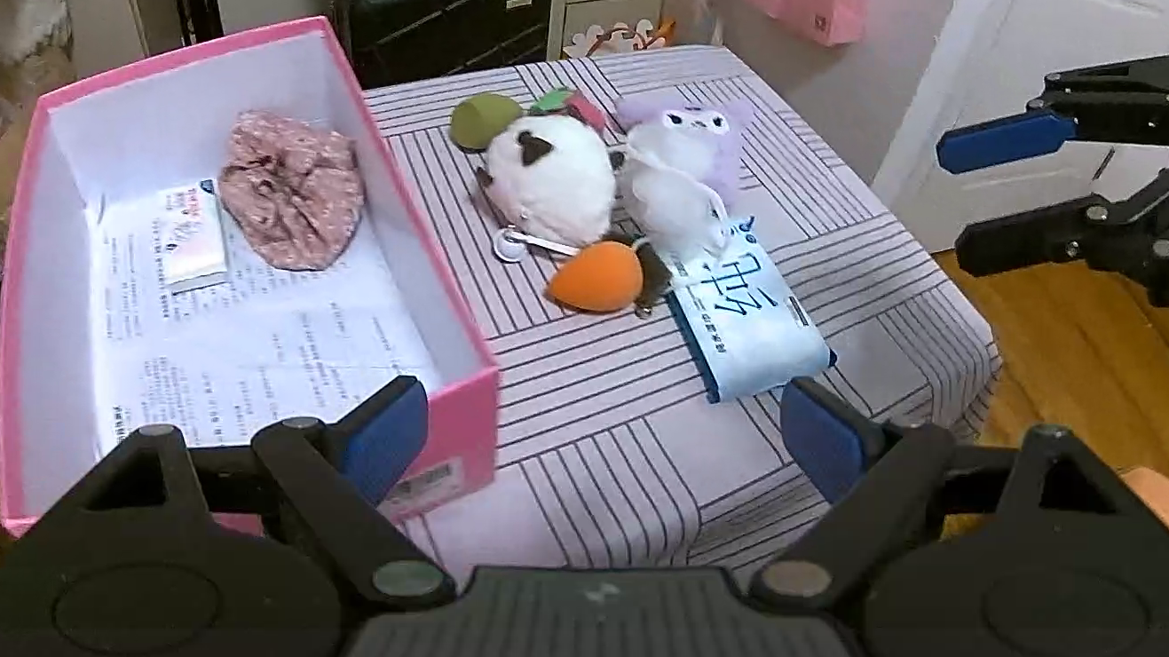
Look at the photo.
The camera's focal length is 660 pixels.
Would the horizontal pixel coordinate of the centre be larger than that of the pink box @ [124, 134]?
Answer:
Yes.
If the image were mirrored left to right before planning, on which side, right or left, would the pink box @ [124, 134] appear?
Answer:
Right.
